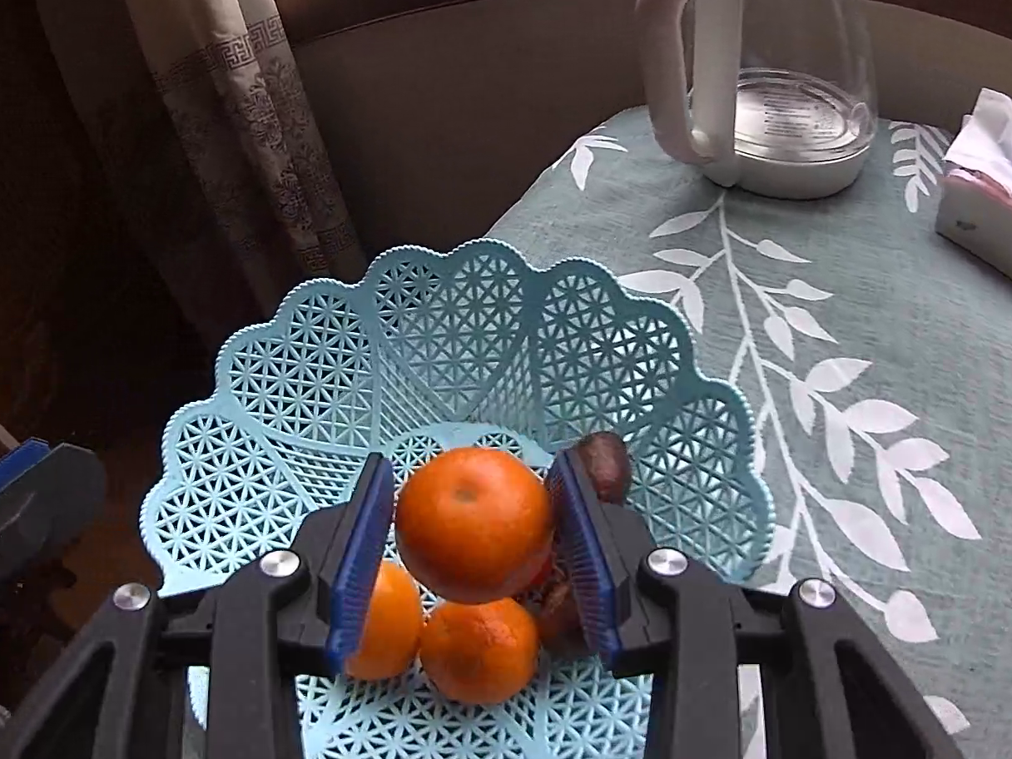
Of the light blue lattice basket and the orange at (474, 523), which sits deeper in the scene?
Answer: the light blue lattice basket
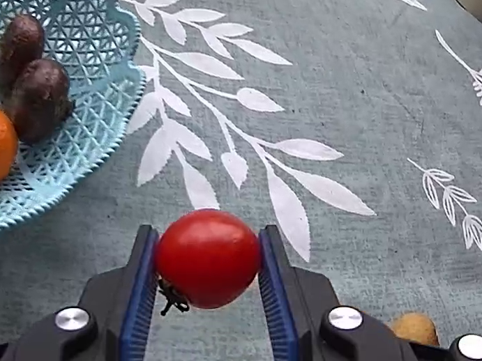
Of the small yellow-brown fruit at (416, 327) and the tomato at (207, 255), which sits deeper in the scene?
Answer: the small yellow-brown fruit
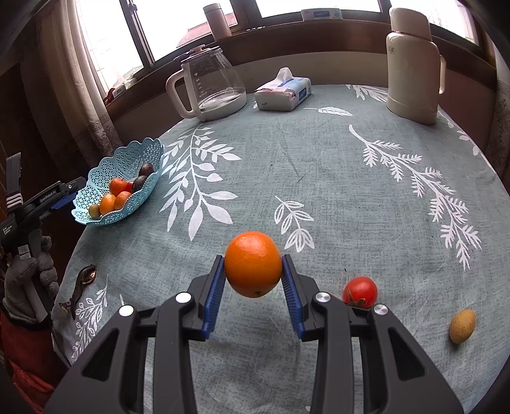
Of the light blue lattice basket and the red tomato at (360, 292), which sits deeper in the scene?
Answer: the light blue lattice basket
